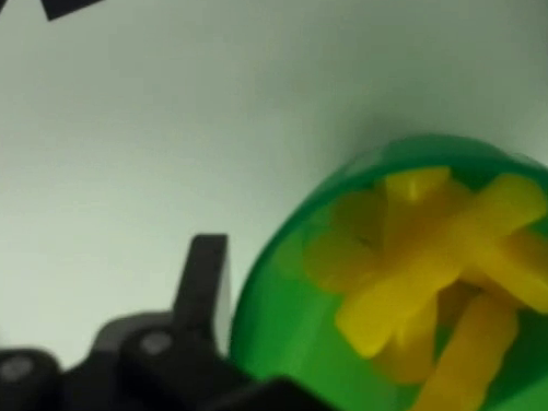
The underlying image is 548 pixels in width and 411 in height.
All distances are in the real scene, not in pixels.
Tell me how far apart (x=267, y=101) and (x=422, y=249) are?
0.064 metres

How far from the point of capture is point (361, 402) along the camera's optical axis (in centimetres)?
16.1

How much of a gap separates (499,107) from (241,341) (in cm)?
9.3

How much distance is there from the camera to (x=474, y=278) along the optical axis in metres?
0.170

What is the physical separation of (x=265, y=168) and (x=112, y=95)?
0.148ft

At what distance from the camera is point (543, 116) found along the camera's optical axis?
0.650ft

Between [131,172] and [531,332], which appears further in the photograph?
[131,172]

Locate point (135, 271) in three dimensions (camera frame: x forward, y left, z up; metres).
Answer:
(0.227, 0.039, -0.018)

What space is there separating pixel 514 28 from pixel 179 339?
12.1cm

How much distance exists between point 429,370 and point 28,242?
12.0cm

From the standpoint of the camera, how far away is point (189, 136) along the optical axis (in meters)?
0.212

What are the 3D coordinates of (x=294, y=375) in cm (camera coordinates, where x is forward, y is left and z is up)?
(15.8, -0.4, -3.3)

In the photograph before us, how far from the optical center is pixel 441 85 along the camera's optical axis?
0.199 m

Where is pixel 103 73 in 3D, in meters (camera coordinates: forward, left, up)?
(0.210, 0.045, 0.035)

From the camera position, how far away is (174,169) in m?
0.216

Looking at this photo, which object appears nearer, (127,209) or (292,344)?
(292,344)

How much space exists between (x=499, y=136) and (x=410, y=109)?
2.3 cm

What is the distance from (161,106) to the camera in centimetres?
21.1

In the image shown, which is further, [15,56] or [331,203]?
[15,56]

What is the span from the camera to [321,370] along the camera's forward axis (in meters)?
0.161

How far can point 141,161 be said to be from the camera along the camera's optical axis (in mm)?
216
